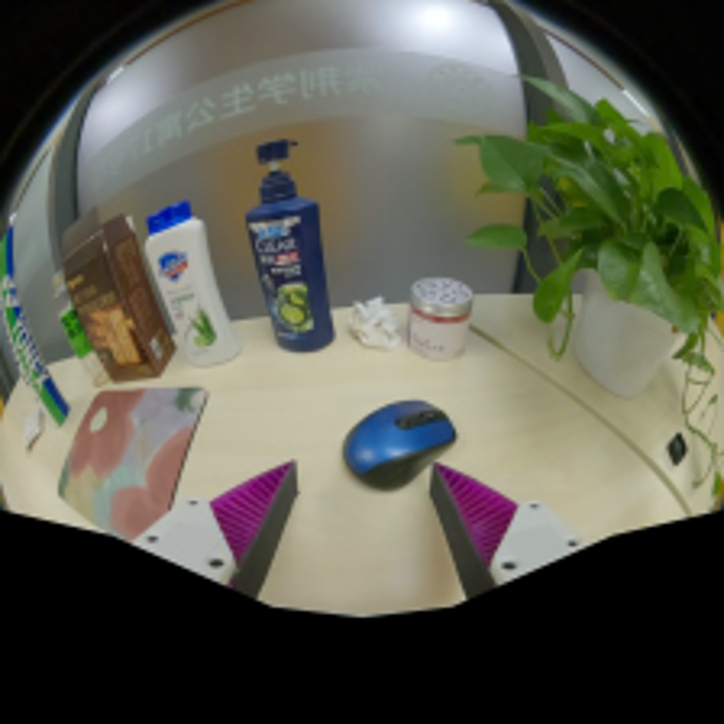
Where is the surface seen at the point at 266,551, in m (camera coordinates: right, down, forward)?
(-0.038, 0.076, 0.089)

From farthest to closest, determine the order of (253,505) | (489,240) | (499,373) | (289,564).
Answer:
(499,373), (489,240), (289,564), (253,505)

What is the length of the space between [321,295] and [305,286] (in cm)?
2.4

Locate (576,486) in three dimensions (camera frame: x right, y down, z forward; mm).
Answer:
(185, 108, 170)

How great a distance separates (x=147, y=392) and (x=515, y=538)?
15.70 inches

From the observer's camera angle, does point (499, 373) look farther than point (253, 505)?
Yes

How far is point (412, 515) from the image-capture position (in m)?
0.18

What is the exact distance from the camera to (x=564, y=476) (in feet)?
0.59

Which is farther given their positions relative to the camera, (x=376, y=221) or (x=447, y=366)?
(x=376, y=221)

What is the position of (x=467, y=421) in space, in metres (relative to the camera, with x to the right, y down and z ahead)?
(0.095, 0.055, 0.241)

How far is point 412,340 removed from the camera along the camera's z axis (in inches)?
12.32

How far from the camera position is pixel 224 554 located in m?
0.07

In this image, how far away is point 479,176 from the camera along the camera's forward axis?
365 mm

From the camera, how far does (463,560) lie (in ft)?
0.27

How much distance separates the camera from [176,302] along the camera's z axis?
0.26 m

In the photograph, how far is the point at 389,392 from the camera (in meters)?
0.28

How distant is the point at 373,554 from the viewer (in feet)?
0.52

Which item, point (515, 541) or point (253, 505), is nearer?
point (515, 541)

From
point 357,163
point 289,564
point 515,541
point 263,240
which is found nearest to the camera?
point 515,541

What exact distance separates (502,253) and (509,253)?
16 mm

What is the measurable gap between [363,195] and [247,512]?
0.43 metres

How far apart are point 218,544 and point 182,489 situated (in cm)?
17.5

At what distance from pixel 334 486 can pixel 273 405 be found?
0.356 ft
